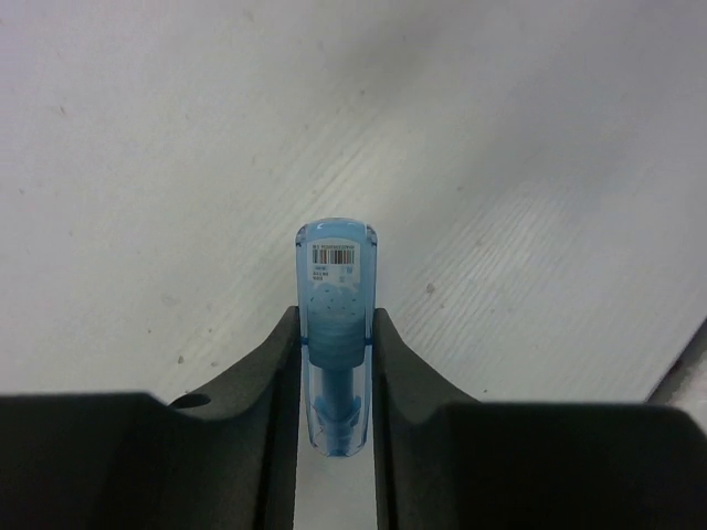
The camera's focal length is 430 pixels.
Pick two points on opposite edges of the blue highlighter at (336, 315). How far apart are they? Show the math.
Physical span ≈ 8.3 cm
Opposite edges: (336, 219), (336, 456)
Span in pixels = 456 - 219 = 237 px
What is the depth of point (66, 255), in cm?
21.3
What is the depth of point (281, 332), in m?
0.12
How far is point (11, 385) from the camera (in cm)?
20.7
